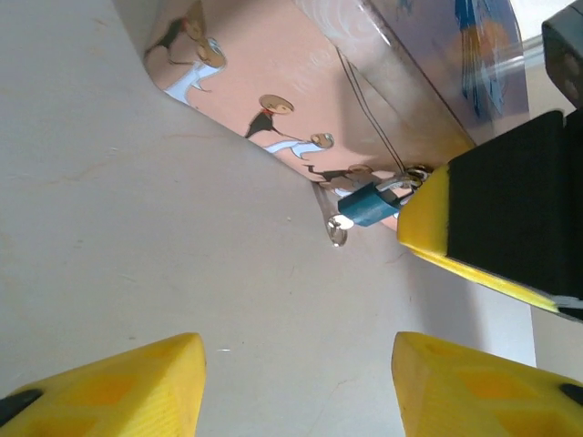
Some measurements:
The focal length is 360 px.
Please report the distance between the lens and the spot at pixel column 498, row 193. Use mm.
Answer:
114
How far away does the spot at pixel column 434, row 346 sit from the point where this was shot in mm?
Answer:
81
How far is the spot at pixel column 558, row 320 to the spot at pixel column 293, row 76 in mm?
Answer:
712
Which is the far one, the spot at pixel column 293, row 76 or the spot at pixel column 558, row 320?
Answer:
spot at pixel column 558, row 320
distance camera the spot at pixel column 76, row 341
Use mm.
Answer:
106
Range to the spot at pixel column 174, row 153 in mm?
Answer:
139
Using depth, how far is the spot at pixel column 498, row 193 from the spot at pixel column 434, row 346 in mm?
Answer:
61
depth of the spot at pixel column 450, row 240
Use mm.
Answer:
121
